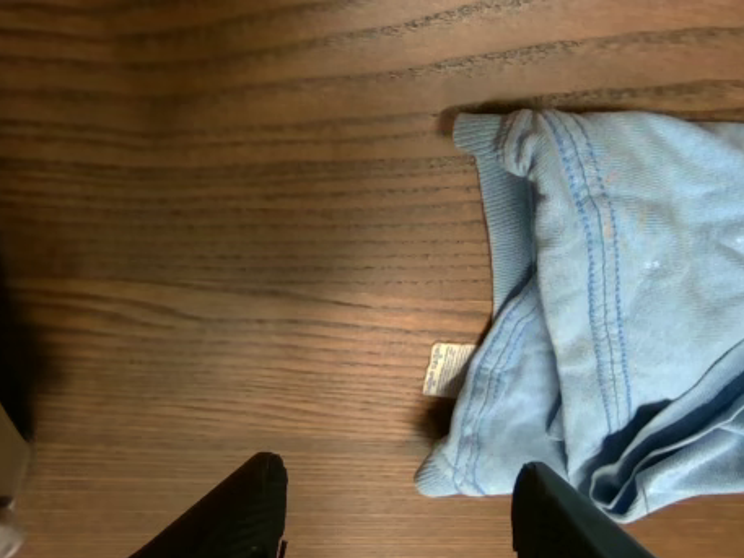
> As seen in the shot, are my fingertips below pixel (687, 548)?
No.
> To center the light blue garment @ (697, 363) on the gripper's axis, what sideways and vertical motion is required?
4.7 inches right, then 1.8 inches down.
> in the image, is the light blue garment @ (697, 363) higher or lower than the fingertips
Higher.
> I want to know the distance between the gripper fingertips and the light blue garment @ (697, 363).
6.6 inches.
